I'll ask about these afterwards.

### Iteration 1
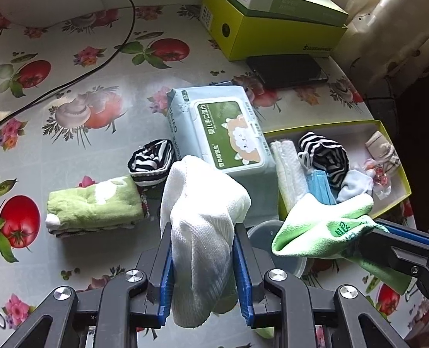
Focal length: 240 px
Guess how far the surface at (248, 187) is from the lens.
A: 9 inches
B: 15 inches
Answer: A
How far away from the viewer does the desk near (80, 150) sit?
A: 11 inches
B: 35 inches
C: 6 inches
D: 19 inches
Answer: A

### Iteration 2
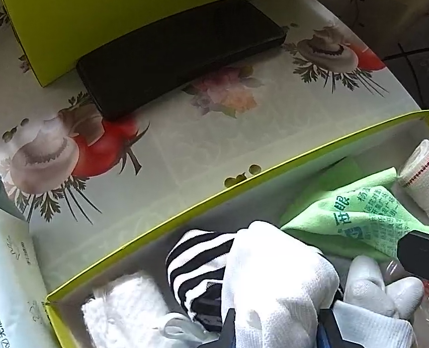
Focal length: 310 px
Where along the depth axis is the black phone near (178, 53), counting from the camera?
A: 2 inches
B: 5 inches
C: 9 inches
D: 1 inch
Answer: C
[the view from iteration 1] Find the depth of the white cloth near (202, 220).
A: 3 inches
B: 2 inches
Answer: A
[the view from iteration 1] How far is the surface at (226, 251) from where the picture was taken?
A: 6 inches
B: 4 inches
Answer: B

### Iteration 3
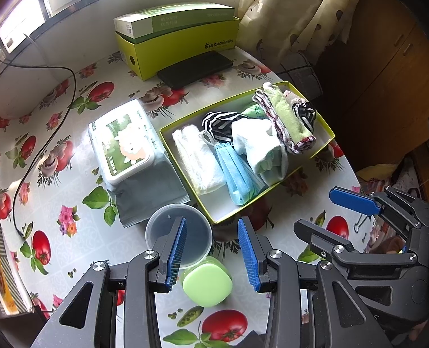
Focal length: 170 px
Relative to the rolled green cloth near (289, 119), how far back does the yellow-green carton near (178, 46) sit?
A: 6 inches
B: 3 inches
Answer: B
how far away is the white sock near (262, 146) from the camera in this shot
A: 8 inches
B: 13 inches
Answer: A
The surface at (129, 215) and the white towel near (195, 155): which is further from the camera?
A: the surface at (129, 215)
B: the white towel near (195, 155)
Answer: B
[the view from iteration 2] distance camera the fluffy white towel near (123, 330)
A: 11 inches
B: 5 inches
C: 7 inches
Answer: B
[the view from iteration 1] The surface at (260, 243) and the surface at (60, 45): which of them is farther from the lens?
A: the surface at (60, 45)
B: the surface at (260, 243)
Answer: A
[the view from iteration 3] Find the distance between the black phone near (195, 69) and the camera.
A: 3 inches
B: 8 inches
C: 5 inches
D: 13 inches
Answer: D
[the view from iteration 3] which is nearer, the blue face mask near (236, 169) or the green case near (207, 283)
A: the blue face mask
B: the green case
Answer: B
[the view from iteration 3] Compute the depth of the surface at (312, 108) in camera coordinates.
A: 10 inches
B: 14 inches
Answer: A
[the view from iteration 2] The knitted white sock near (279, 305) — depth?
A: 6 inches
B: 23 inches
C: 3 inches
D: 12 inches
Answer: C
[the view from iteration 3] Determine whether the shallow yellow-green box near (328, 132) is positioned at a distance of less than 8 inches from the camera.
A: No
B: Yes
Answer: A
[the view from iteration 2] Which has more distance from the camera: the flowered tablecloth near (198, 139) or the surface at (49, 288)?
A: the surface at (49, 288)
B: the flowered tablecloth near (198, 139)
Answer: B
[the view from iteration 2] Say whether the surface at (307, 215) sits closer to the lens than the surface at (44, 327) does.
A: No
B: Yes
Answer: A
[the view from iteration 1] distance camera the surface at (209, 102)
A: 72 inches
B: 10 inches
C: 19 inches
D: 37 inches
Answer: B
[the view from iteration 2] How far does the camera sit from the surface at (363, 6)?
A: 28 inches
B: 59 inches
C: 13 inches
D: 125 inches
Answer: C
